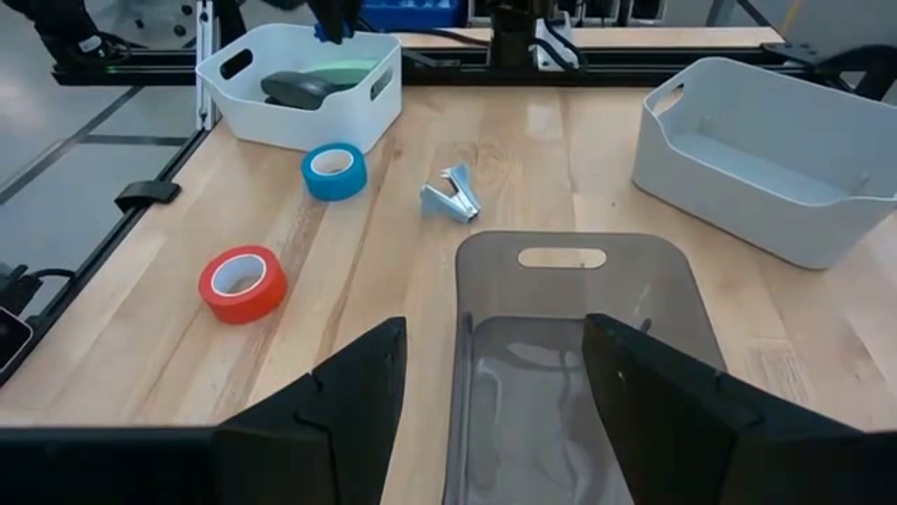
Which way is the blue tape near (334, 187) from the fingertips, left or right, and how far? Give it in cm. Tell me briefly. 12.3 cm to the left or so.
What's the range from the camera to the blue tape near (334, 187)? Give it in cm. Tell me briefly. About 43.7 cm from the camera.
